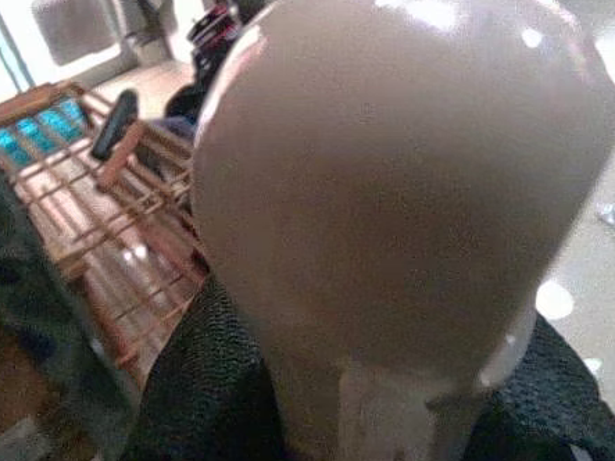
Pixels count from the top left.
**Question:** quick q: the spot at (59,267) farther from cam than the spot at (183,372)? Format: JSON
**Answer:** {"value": true}

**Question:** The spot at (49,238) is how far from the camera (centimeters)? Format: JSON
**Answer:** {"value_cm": 66.2}

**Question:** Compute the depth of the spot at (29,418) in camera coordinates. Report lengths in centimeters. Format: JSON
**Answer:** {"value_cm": 80.9}

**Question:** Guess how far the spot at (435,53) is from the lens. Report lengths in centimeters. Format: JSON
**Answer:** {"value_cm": 5.1}

